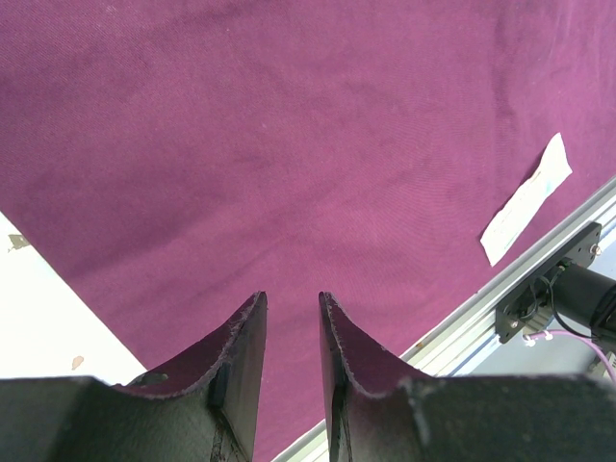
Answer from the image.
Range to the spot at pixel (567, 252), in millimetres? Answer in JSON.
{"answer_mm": 454}
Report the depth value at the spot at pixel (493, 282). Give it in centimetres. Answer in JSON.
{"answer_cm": 39.2}
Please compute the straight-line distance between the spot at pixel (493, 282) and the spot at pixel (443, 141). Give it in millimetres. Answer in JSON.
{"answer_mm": 199}
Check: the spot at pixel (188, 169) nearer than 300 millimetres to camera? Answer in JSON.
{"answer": true}
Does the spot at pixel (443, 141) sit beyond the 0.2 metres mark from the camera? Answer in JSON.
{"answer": true}
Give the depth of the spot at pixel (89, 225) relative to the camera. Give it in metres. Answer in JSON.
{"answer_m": 0.162}
